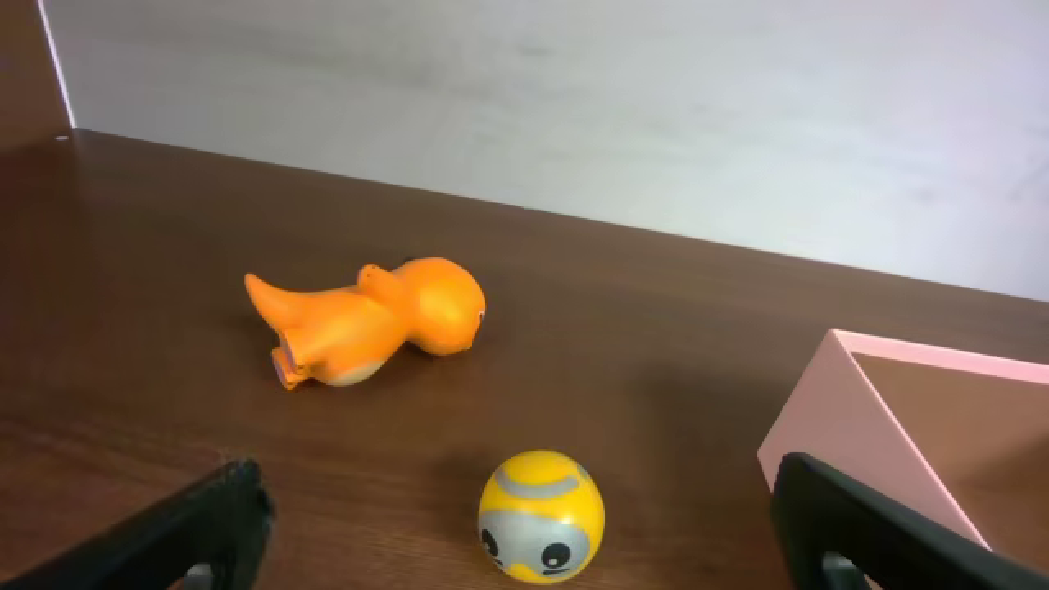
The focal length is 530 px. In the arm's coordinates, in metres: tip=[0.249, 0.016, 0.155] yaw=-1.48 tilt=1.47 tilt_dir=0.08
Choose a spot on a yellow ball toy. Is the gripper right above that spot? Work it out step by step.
Yellow ball toy: at (541, 513)
Where the gripper would land: below the picture
Error right in the picture ≈ 0.025 m
Error up in the picture ≈ 0.079 m
Picture right, in the arm's axes = (cos(yaw), sin(yaw)) = (cos(-1.48), sin(-1.48)) = (0.091, -0.996)
Picture up, in the arm's axes = (-sin(yaw), cos(yaw)) = (0.996, 0.091)
Move = error right * picture right + error up * picture up = 0.025 * (0.091, -0.996) + 0.079 * (0.996, 0.091) = (0.081, -0.018) m
New position = tip + move = (0.249, 0.016) + (0.081, -0.018) = (0.330, -0.002) m
Length of the move = sqrt(0.081^2 + (-0.018)^2) = 0.083 m
Lined up (within 0.02 m)? 0.083 >= 0.02, so no
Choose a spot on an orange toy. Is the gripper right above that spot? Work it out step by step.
Orange toy: at (345, 326)
Where the gripper would land: below the picture
Error right in the picture ≈ -0.088 m
Error up in the picture ≈ 0.187 m
Picture right, in the arm's axes = (cos(yaw), sin(yaw)) = (cos(-1.48), sin(-1.48)) = (0.091, -0.996)
Picture up, in the arm's axes = (-sin(yaw), cos(yaw)) = (0.996, 0.091)
Move = error right * picture right + error up * picture up = -0.088 * (0.091, -0.996) + 0.187 * (0.996, 0.091) = (0.178, 0.105) m
New position = tip + move = (0.249, 0.016) + (0.178, 0.105) = (0.427, 0.121) m
Length of the move = sqrt(0.178^2 + 0.105^2) = 0.207 m
Lined up (within 0.02 m)? 0.207 >= 0.02, so no
